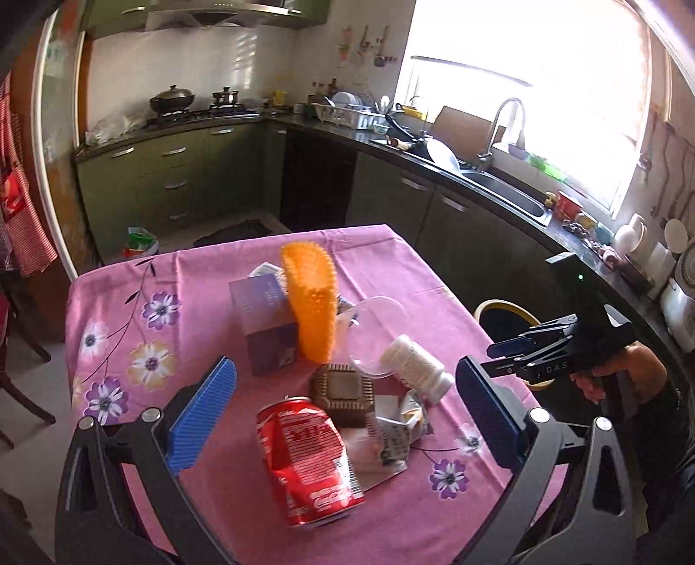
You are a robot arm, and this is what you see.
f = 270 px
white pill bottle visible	Yes.
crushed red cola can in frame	Yes.
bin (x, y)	column 504, row 314
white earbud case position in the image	Not in view.
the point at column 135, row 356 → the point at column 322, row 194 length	1226 millimetres.
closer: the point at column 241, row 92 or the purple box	The purple box.
